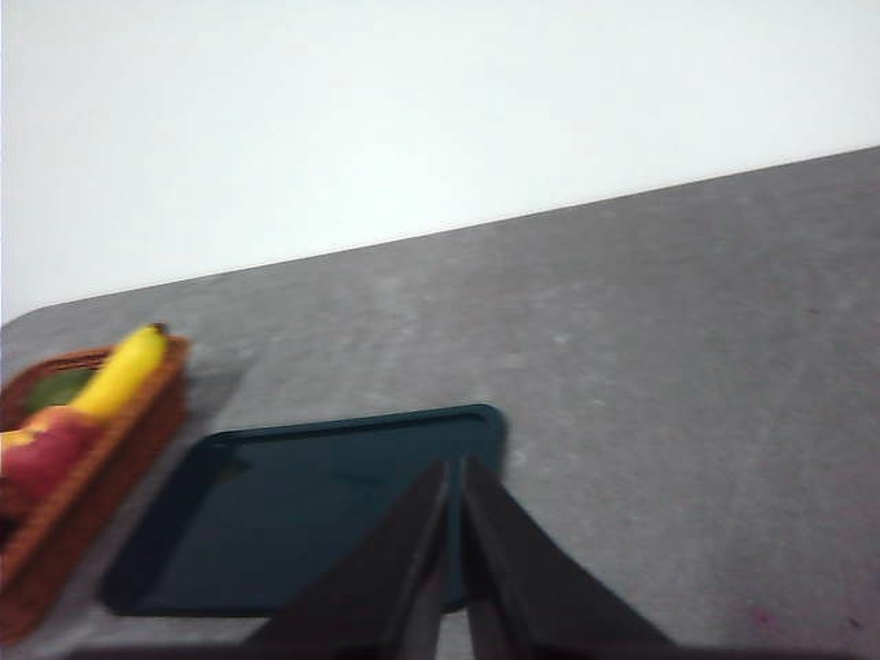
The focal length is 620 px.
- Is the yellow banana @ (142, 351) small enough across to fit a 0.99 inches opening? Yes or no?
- No.
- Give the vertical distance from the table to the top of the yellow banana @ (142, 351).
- Its top is 3.4 inches up.
